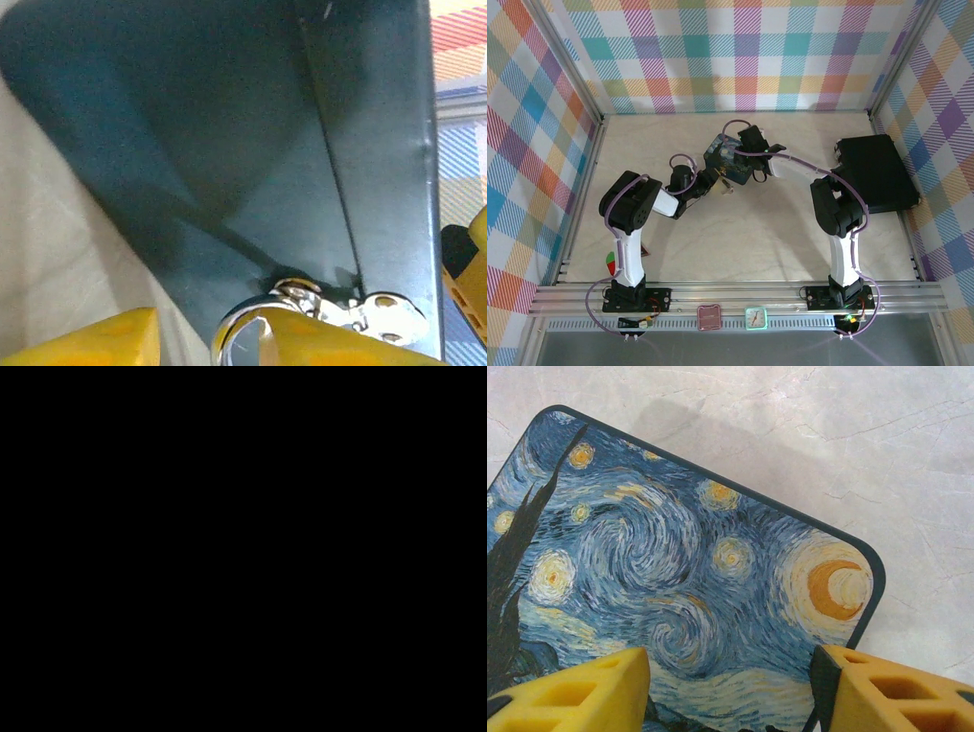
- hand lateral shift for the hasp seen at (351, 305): Right by 0.04 metres.
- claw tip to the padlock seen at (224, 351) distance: 0.02 metres.
